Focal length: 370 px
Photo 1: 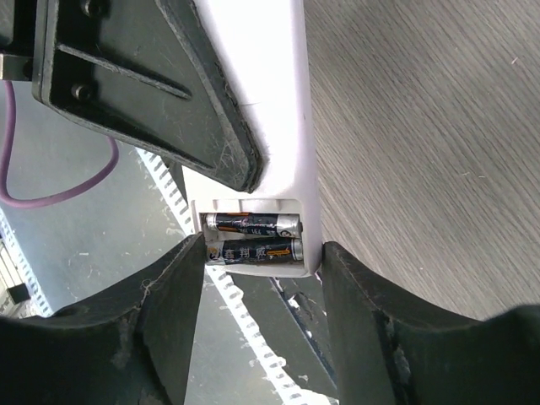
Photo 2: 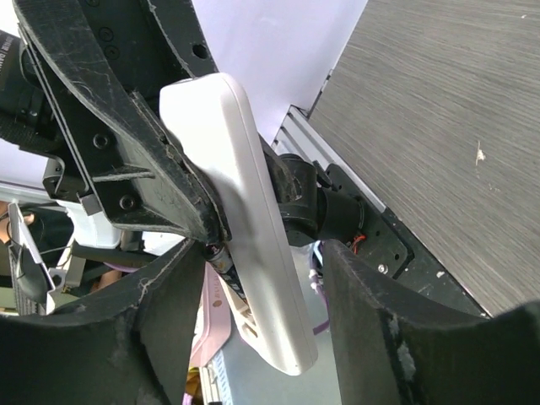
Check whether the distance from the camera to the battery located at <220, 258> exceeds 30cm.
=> No.
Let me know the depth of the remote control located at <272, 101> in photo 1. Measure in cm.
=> Approximately 12.5cm.
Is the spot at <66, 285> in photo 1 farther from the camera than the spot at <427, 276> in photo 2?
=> Yes.
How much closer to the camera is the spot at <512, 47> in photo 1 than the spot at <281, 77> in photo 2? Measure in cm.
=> 44.1cm.
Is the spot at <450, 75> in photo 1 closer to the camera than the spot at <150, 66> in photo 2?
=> No.
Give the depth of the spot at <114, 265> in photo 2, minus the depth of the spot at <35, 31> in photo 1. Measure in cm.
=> 37.1cm.
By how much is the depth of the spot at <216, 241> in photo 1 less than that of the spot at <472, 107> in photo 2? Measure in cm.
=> 19.6cm.
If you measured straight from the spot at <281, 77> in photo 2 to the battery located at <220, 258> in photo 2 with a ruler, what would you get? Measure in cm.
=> Approximately 56.8cm.
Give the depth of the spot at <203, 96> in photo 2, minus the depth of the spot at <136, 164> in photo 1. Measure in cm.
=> -28.4cm.
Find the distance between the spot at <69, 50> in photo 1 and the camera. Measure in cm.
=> Approximately 12.5cm.
